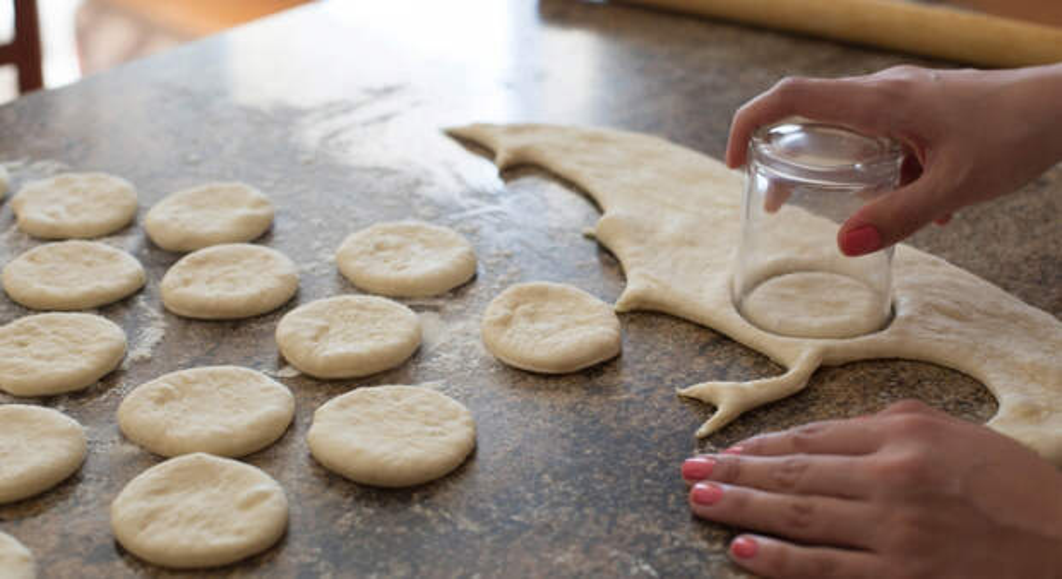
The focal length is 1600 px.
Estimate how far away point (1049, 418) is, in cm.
74.5
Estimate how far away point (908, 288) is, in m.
0.84
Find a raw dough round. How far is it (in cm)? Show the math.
Location: (199, 513)
Edge pixels: (112, 518), (286, 506)
Size in the image = √((286 − 112)² + (518 − 506)²) = 174 px
Actual size ≈ 7.5 cm
Distance = focal length × actual size / size in the image = 1600 × 7.5 / 174 = 69.0 cm
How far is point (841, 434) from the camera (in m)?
0.68
